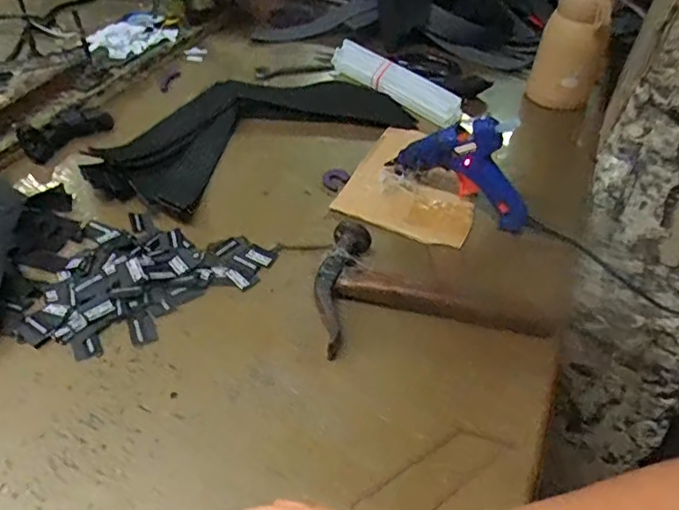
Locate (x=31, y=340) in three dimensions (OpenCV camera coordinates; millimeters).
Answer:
(-224, 62, 414)

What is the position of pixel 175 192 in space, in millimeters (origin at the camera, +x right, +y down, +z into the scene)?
(-154, -59, 534)

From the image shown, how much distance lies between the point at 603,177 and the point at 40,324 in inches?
22.43

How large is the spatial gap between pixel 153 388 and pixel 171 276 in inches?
3.95

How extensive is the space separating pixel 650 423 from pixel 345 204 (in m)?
0.515

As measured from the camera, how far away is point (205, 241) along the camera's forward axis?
1.657 ft

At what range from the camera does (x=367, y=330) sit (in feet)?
1.428

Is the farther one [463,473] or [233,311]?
[233,311]

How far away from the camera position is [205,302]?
1.481 feet

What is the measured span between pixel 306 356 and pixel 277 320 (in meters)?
0.042

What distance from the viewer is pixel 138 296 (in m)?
0.441

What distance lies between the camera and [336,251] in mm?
467

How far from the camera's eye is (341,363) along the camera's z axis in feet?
1.369

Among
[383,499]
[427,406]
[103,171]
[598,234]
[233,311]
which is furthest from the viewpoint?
[598,234]

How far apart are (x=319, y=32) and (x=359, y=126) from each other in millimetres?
267

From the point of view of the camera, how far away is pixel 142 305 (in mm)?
439

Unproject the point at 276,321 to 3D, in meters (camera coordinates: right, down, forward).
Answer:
(-0.049, 0.052, 0.445)

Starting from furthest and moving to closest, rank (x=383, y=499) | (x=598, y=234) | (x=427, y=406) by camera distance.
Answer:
(x=598, y=234)
(x=427, y=406)
(x=383, y=499)

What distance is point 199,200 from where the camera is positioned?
0.541 meters

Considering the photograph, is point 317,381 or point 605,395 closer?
point 317,381

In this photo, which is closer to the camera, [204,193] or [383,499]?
[383,499]

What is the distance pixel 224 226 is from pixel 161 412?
0.193 m

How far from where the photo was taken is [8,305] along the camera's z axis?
0.430 metres
